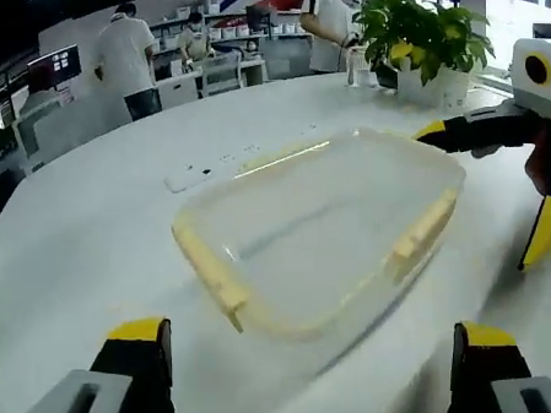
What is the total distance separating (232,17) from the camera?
4461 mm

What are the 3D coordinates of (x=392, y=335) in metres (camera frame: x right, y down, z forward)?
(0.067, 0.079, 0.131)

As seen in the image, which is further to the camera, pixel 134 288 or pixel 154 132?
pixel 154 132

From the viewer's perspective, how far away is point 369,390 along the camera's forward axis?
0.11 m

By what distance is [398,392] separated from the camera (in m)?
0.10

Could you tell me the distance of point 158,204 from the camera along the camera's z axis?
28.7 centimetres

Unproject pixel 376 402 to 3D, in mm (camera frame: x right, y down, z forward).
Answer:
(47, 103, 99)

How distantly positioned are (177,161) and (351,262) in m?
0.31

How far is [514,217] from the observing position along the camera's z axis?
0.616ft

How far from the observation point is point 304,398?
0.358 ft

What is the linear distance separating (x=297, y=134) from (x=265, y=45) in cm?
278.5

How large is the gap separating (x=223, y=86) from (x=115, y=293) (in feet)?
9.52

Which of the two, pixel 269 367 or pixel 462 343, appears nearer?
pixel 462 343

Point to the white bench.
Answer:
(74, 232)

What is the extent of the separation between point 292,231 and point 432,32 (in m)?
0.57

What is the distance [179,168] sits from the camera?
1.182 feet

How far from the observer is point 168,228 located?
246 mm

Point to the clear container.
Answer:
[319, 227]

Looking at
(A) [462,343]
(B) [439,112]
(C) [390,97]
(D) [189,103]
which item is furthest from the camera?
(D) [189,103]
